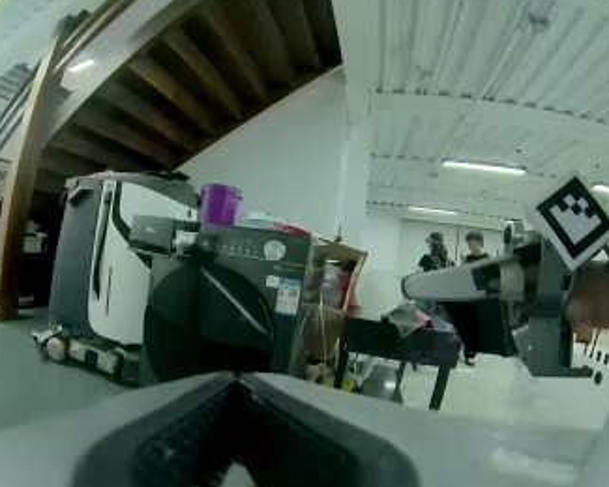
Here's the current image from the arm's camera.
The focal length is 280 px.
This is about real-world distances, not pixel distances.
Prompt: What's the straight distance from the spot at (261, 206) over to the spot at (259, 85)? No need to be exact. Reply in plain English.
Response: Close to 1038 millimetres.

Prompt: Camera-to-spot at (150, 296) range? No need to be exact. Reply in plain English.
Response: Close to 908 millimetres.

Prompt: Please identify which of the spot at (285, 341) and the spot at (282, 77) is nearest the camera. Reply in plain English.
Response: Looks like the spot at (285, 341).

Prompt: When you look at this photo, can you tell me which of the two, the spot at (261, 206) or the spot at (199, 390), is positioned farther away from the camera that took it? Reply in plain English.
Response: The spot at (261, 206) sits farther back.

